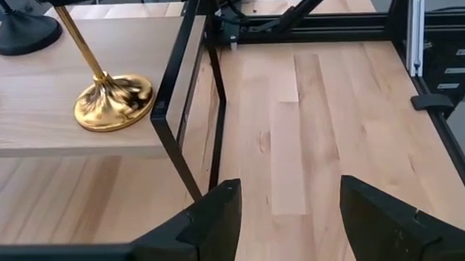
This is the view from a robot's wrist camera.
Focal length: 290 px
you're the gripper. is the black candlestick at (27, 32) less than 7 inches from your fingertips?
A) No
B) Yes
A
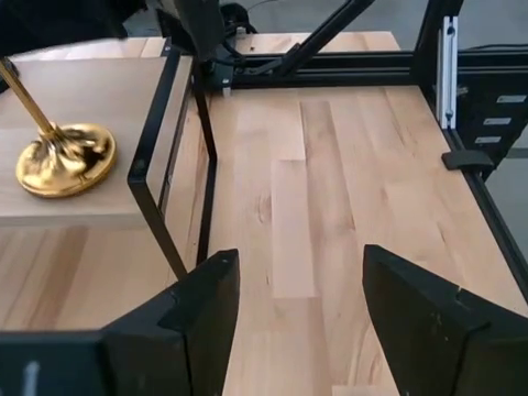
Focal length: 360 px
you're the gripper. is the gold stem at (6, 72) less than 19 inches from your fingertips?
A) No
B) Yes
B
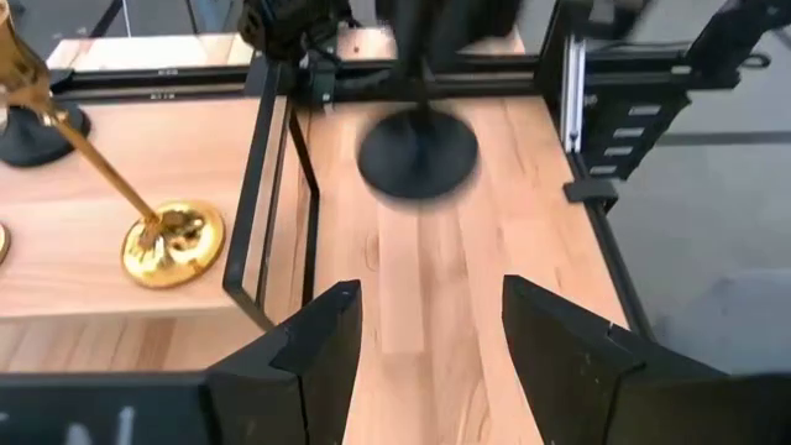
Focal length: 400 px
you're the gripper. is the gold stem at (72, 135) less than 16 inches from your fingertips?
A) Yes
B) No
A
